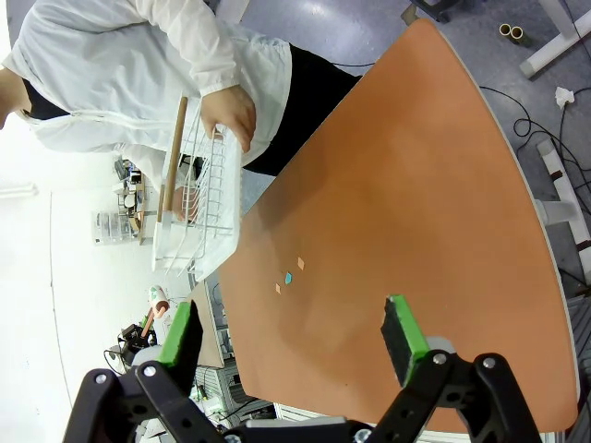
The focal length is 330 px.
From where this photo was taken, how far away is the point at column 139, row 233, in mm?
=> approximately 3605 millimeters
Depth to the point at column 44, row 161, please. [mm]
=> approximately 2992 millimeters
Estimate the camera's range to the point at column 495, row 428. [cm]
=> approximately 6.9 centimeters
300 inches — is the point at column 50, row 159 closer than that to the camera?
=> yes
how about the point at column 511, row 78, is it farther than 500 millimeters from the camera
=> yes
